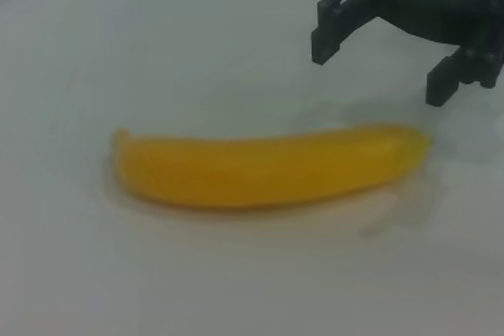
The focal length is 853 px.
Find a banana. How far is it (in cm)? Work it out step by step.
Pixel: (268, 165)
Endpoints: (116, 171), (420, 165)
Size in the image = sqrt((420 - 116)**2 + (171 - 165)**2) = 304 px
Real size ~ 17.6 cm
Depth = focal length * real size / size in the image = 853 * 17.6 / 304 = 49.4 cm
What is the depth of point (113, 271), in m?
0.419
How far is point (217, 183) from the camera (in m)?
0.458
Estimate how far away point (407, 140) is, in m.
0.495
